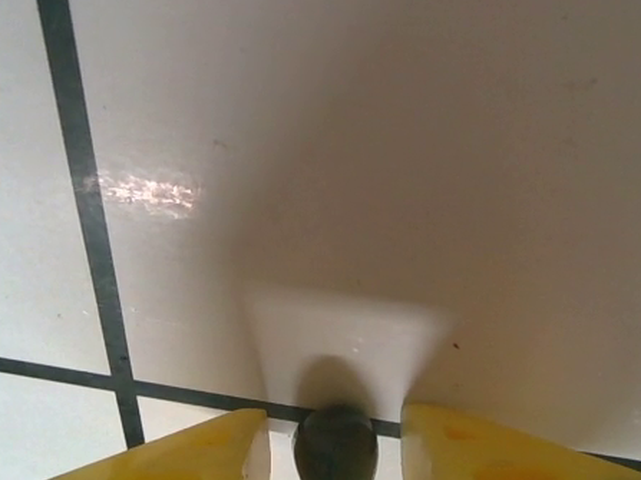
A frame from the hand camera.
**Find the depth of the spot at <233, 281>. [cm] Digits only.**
8.2

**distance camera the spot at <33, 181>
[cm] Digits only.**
7.7

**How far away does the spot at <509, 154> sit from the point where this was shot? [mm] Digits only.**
65

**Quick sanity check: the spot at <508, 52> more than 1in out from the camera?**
Yes.

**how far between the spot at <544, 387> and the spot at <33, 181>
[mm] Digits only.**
79

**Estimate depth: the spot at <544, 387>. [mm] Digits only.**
84

